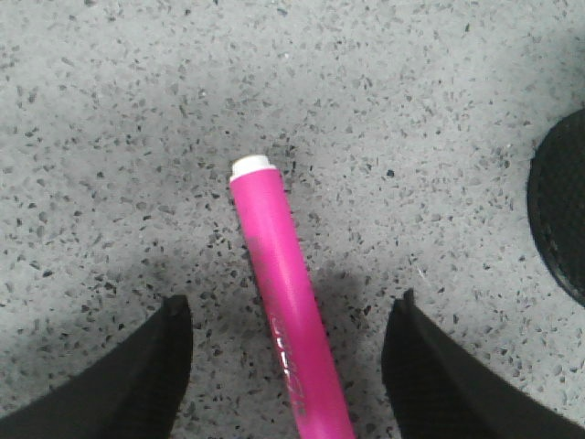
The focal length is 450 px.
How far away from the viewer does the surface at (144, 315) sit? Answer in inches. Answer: Around 5.4 in.
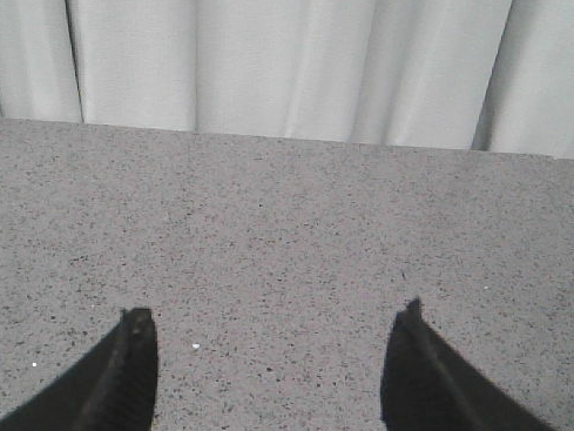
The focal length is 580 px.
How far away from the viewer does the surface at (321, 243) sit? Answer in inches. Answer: Around 18.3 in.
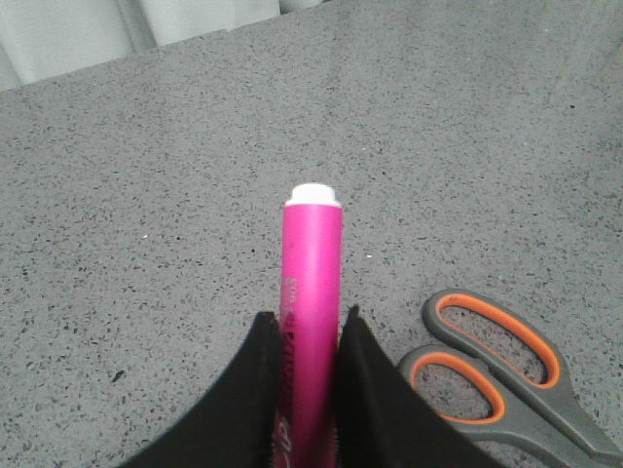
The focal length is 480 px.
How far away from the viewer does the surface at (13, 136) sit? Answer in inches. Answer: Around 13.4 in.
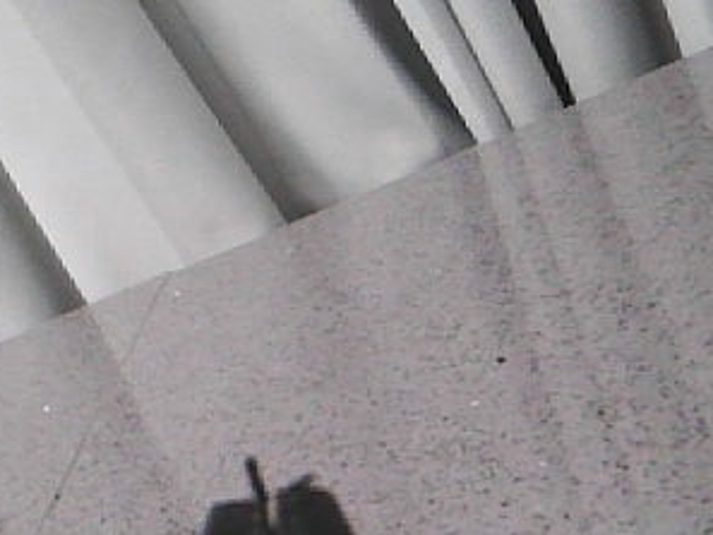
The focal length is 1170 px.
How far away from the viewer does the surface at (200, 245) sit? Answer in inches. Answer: Around 25.6 in.
